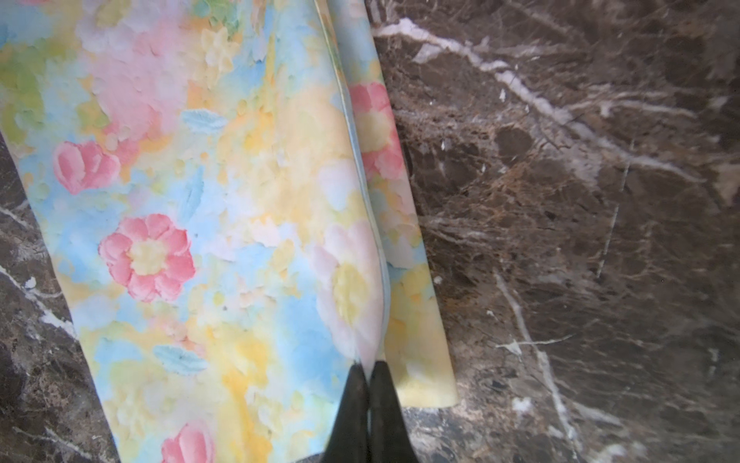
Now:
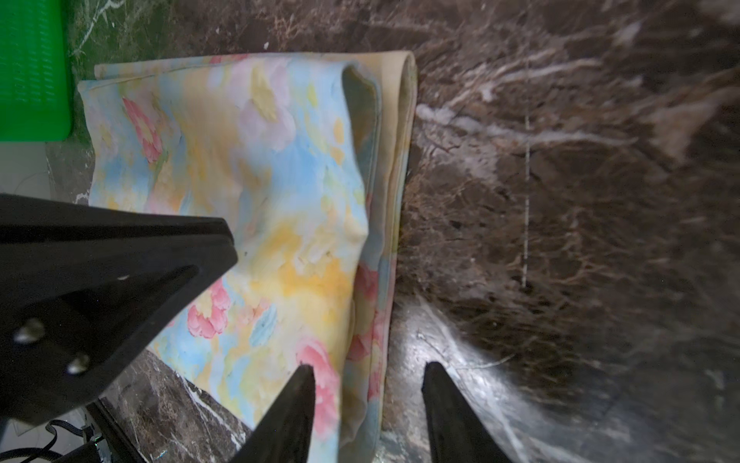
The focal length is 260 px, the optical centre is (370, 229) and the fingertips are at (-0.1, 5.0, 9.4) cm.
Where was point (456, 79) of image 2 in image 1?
[581, 88]
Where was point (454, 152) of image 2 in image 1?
[564, 151]
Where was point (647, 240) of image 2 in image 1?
[695, 255]
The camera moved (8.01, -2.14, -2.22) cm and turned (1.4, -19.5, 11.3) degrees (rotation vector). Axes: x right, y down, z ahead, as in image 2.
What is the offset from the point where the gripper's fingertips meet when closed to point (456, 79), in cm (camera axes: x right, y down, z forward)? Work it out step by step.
Match in image 1: (581, 88)
Lens distortion: small
Corrected for the turn = (581, 88) rotated by (-1.4, 19.5, -11.3) degrees = (731, -29)
Parallax in x = 731 - 456 = 275 px
Pixels from centre = 731 - 370 = 361 px
Depth = (focal length * move right - pixels from centre * move ahead) / parallax = (260 * 8.01 - 361 * (-2.22)) / 275 = (2082.6 - (-801.42)) / 275 = 2884.02 / 275 = 10.5 cm
Right of the camera ~ 3.5 cm
Down from the camera ~ -5.7 cm
Offset = (right, down, depth) - fingertips = (3.5, -5.7, 10.5) - (-0.1, 5.0, 9.4) = (3.6, -10.7, 1.1) cm
Is that point where the fingertips would close? no
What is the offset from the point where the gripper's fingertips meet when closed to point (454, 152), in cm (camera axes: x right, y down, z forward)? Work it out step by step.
Match in image 1: (564, 151)
Lens distortion: small
Corrected for the turn = (564, 151) rotated by (-1.4, 19.5, -11.3) degrees = (722, 65)
Parallax in x = 722 - 454 = 268 px
Pixels from centre = 722 - 370 = 352 px
Depth = (focal length * move right - pixels from centre * move ahead) / parallax = (260 * 8.01 - 352 * (-2.22)) / 268 = (2082.6 - (-781.44)) / 268 = 2864.04 / 268 = 10.7 cm
Right of the camera ~ 3.5 cm
Down from the camera ~ -3.0 cm
Offset = (right, down, depth) - fingertips = (3.5, -3.0, 10.7) - (-0.1, 5.0, 9.4) = (3.6, -8.0, 1.3) cm
Is that point where the fingertips would close? no
